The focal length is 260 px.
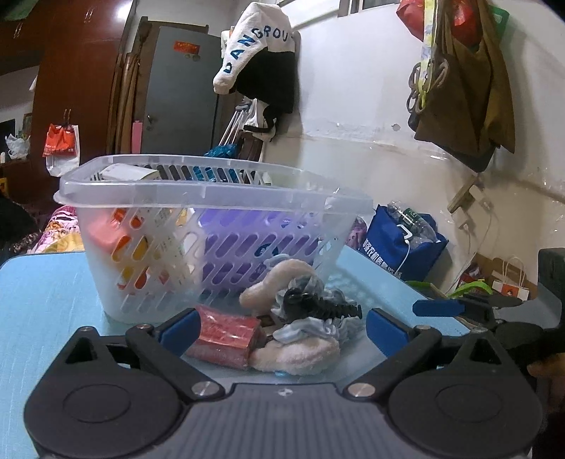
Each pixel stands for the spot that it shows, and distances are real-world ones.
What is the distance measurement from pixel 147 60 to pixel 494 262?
2.922 meters

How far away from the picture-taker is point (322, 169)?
3.980 feet

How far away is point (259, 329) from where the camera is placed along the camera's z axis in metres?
0.201

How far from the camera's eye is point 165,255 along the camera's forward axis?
190 mm

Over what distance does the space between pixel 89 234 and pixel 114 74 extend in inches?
91.27

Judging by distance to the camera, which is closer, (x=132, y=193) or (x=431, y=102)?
(x=132, y=193)

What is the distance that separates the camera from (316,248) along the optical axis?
25.4cm

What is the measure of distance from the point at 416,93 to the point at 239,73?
33.73 inches

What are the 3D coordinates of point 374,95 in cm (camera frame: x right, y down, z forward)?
(36.7, -55.3, 93.0)

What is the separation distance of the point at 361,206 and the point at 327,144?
1024mm

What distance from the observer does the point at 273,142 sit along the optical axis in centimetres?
156.5

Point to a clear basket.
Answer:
(212,197)

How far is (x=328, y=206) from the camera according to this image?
0.712 ft

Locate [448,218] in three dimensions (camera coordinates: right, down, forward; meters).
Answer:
(0.521, -0.046, 0.716)

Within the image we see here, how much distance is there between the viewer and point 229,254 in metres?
0.215

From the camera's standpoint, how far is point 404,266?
68.1 centimetres

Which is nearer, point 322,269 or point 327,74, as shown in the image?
point 322,269
